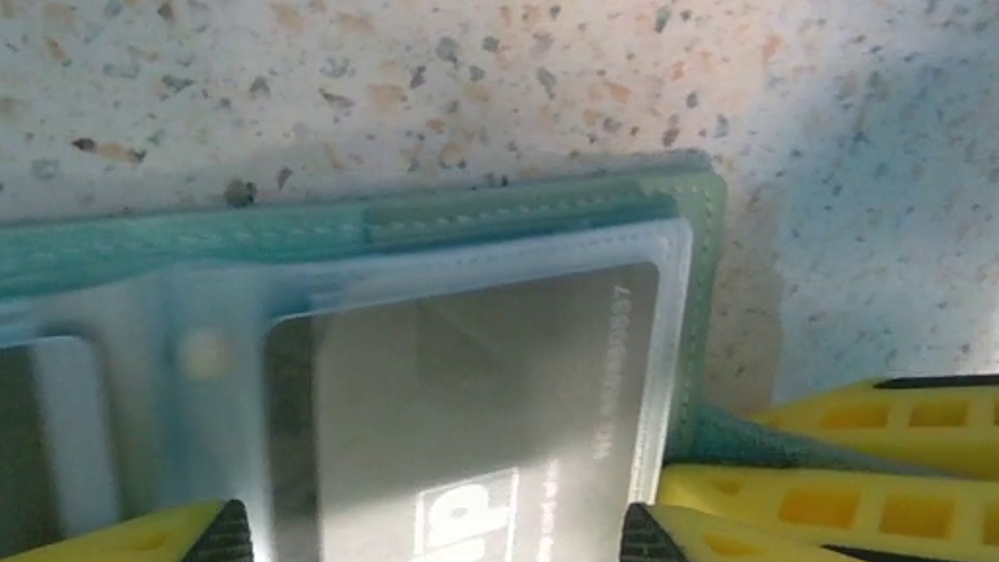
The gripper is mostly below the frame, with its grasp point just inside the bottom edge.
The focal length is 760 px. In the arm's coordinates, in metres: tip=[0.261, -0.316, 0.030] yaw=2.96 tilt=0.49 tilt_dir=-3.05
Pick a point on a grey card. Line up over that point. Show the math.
Grey card: at (465, 422)
Where the gripper would land: (410, 506)
Offset right in the image ≈ 0.008 m
Offset up in the image ≈ 0.011 m
Image right, in the arm's axes = (cos(yaw), sin(yaw)) = (cos(2.96), sin(2.96)) = (-0.984, 0.181)
Image up, in the arm's axes = (-sin(yaw), cos(yaw)) = (-0.181, -0.984)
Move = offset right * image right + offset up * image up = 0.008 * (-0.984, 0.181) + 0.011 * (-0.181, -0.984) = (-0.010, -0.009) m
New position = tip + move = (0.261, -0.316) + (-0.010, -0.009) = (0.251, -0.325) m
Distance to move = sqrt((-0.010)^2 + (-0.009)^2) = 0.013 m
Lined up already (within 0.02 m)? 0.013 < 0.02, so yes
